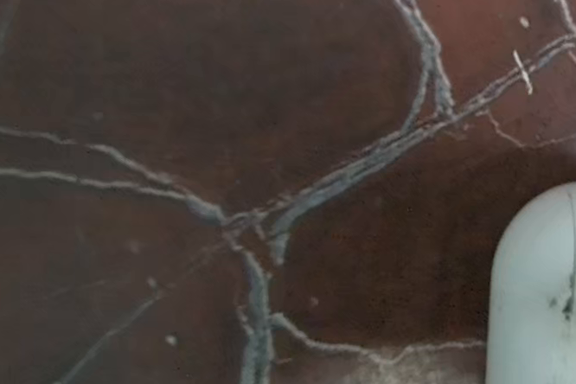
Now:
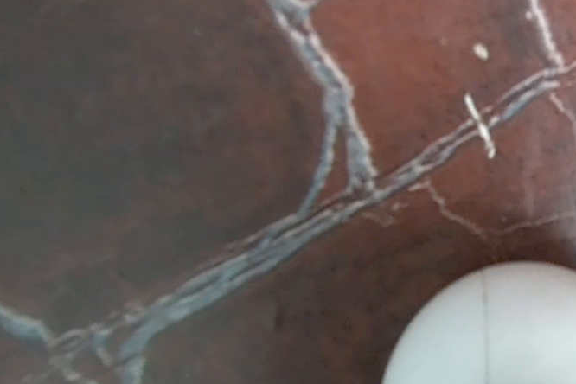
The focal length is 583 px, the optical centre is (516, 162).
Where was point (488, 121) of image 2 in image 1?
[528, 69]
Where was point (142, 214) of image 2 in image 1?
[295, 129]
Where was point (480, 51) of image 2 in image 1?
[523, 22]
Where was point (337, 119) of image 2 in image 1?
[430, 66]
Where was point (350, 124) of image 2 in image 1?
[438, 69]
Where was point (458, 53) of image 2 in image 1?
[510, 23]
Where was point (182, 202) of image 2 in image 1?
[323, 121]
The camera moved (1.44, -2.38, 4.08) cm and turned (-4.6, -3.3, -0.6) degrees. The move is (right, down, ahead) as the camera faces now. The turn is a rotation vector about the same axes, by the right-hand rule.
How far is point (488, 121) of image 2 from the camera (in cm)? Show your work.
In image 1: (528, 69)
Lens distortion: small, but non-square pixels can throw off triangulation
Depth ≈ 8.6 cm
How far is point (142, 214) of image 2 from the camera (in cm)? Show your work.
In image 1: (295, 129)
Lens distortion: small
With the camera's turn undone = (295, 129) rotated by (4.6, 3.3, 0.6) degrees = (332, 81)
Parallax in x = 332 − 142 = 190 px
Pixels from centre = 332 − 516 = -184 px
Depth = (focal length × move right − pixels from centre × move ahead) / parallax = (583 × 1.44 − (-184) × 4.08) / 190 = (839.52 − (-750.72)) / 190 = 1590.24 / 190 = 8.4 cm
